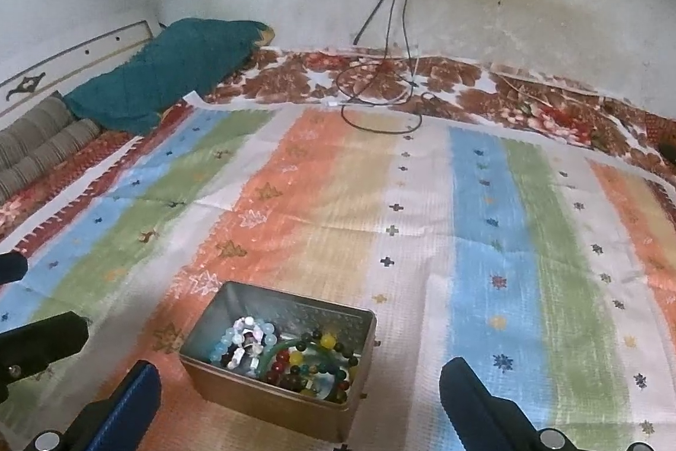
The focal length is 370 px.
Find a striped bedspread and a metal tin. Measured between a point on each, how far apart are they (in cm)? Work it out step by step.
Striped bedspread: at (536, 258), depth ≈ 40.8 cm
Metal tin: at (295, 314), depth ≈ 32.8 cm
Difference across the image ≈ 31.4 cm
Depth difference = 40.8 - 32.8 = 8.0 cm
Distance = √(difference across the image² + depth difference²) = √(31.4² + 8.0²) = 32.4 cm
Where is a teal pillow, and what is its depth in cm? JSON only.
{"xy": [193, 52], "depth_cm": 88.0}
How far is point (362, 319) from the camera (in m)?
0.298
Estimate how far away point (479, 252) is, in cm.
41.9
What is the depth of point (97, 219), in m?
0.532
